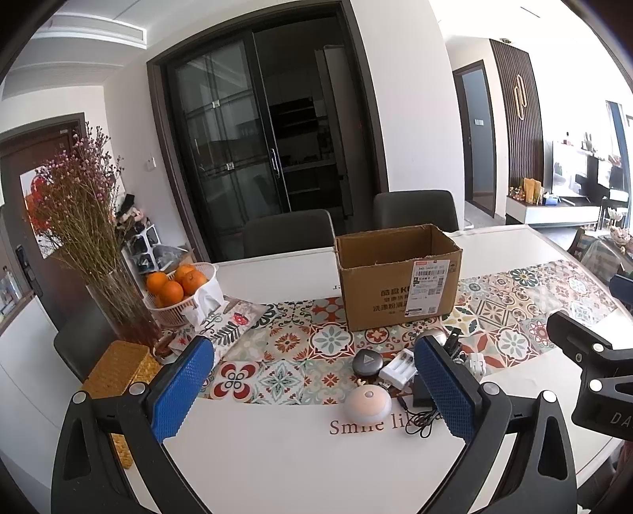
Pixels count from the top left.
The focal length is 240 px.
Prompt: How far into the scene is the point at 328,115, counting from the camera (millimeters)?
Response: 1520 mm

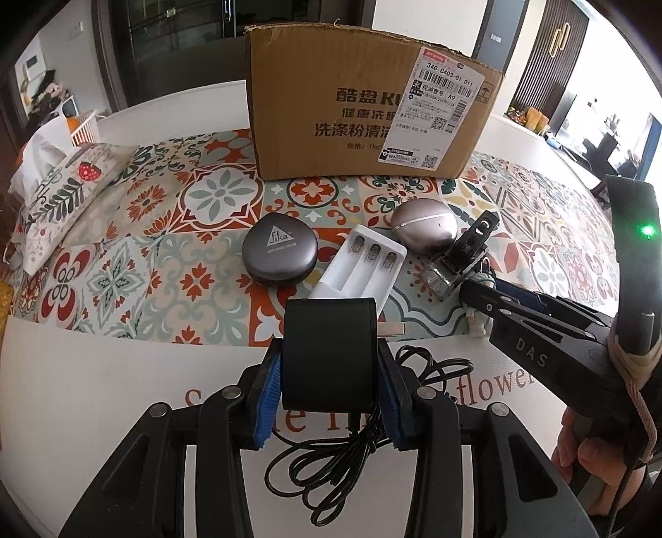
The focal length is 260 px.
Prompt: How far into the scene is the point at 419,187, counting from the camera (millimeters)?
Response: 256 mm

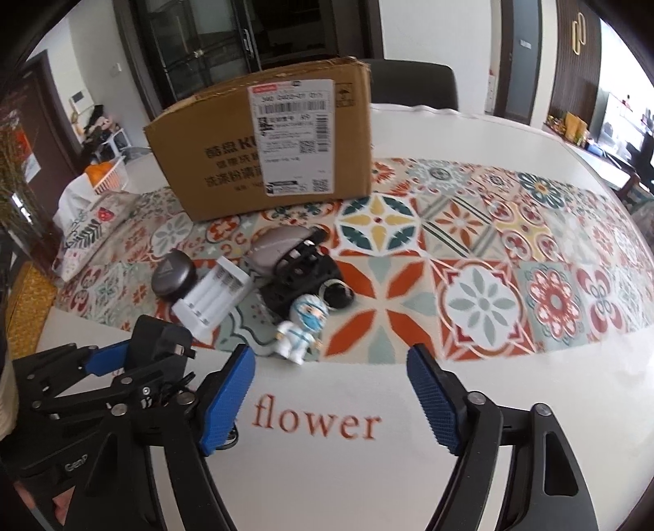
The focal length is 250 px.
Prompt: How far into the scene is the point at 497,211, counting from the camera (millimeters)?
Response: 250 mm

